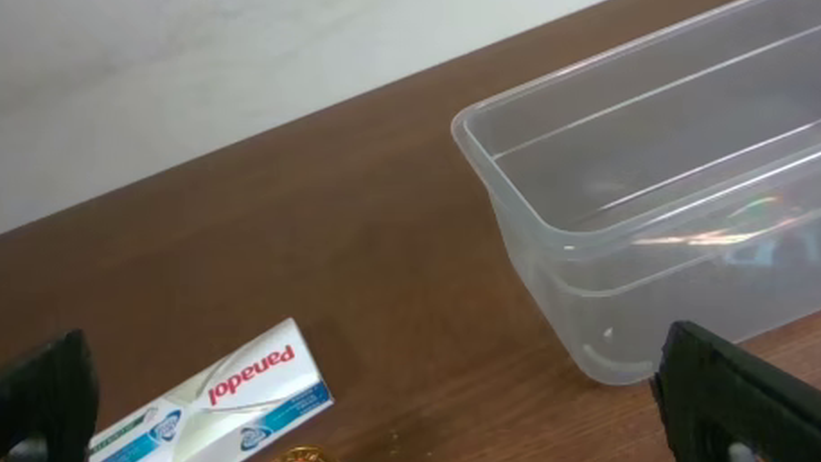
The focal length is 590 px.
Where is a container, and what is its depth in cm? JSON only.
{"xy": [717, 168], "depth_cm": 35.7}
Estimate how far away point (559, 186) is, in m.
0.335
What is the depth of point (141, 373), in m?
0.370
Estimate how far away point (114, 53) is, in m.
0.564
